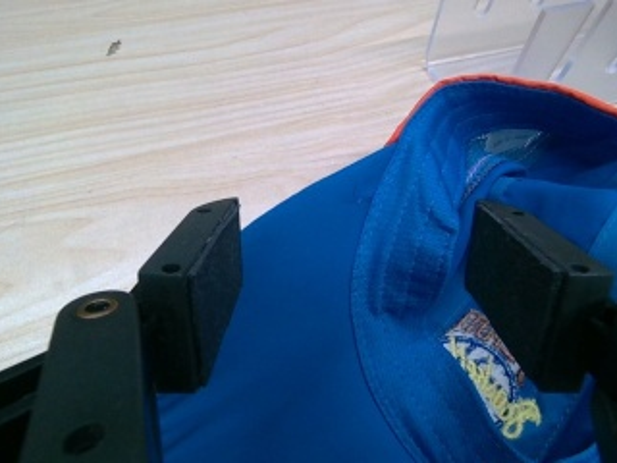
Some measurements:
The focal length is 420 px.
Operator: what is distance of the blue cap near (326, 319) to the camera
(Unit: inches)
Robot: approximately 5.3 inches
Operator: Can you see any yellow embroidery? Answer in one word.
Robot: Yes
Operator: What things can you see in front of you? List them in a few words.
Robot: Blue fabric cap, clear plastic object, pale wood-grain surface, black gripper fingers
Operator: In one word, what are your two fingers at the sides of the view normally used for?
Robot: Gripping
